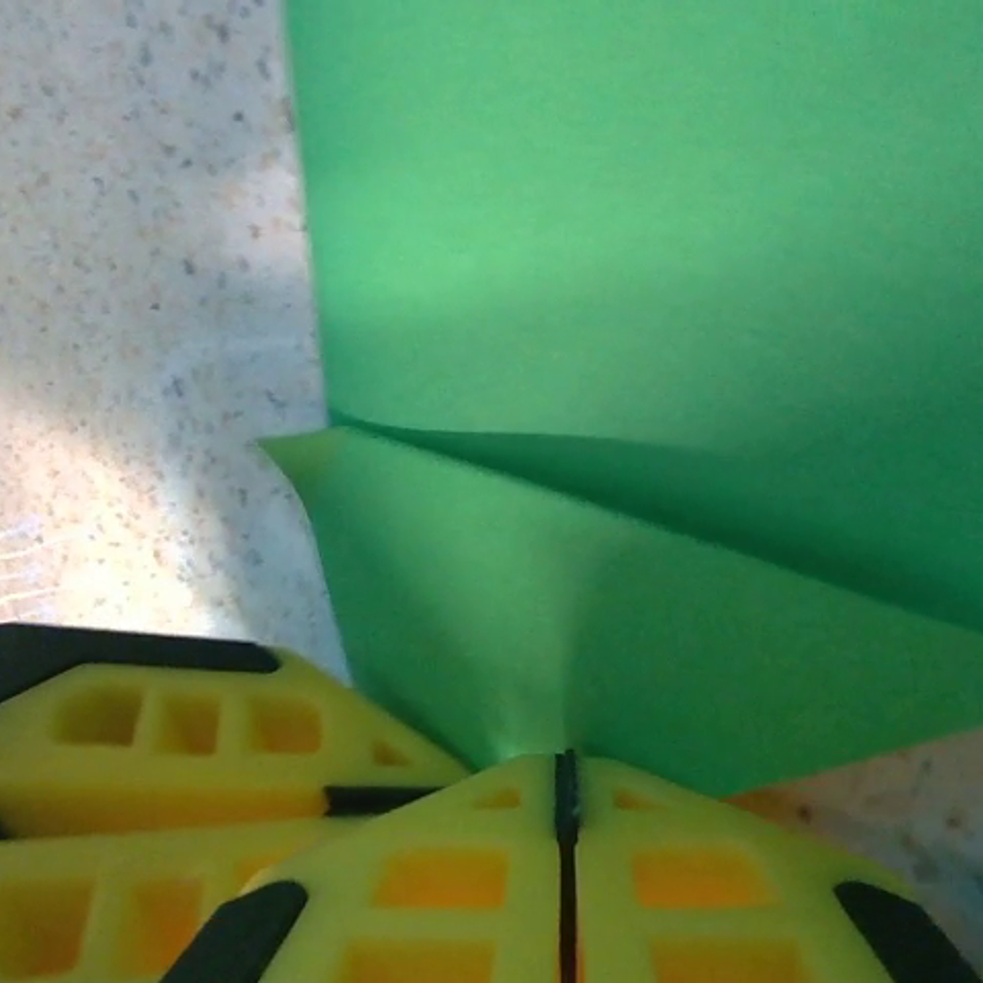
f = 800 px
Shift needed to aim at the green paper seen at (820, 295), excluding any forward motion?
That's 0.8 inches right and 2.3 inches up.

